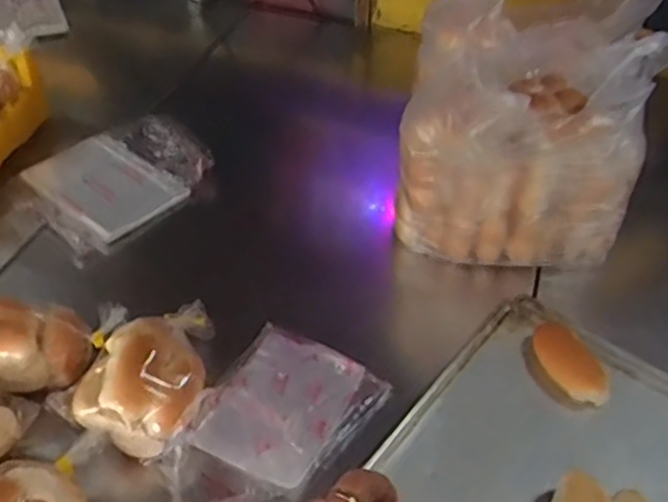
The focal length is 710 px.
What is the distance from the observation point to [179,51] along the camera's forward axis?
1.423 meters

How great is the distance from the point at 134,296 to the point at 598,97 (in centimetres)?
59.8

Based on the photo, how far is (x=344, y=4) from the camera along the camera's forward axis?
4.582ft

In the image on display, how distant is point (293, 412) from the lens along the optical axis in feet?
2.260

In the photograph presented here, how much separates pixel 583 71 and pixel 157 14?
36.07 inches

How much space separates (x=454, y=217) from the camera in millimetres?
826

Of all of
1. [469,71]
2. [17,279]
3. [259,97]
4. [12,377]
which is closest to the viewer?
[12,377]

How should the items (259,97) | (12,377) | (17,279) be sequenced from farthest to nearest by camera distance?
1. (259,97)
2. (17,279)
3. (12,377)

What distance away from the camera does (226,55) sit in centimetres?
134.7

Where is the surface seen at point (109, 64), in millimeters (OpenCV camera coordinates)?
(-476, -395, 1516)

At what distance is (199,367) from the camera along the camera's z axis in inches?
27.42

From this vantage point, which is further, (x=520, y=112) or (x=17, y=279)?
(x=17, y=279)

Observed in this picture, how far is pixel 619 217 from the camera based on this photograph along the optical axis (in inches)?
32.66

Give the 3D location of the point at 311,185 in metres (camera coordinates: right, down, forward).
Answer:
(-0.046, -0.132, 1.436)

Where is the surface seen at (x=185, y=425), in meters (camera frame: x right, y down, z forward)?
(-0.135, 0.159, 0.651)

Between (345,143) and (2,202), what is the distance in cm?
62.3

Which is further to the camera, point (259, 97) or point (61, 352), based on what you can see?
point (259, 97)

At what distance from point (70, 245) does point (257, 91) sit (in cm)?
58.1

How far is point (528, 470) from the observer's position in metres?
0.666

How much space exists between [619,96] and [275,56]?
2.842 ft

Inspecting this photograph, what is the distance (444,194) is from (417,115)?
9.6 cm

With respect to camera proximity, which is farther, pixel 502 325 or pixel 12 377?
pixel 502 325

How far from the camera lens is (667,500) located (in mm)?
649
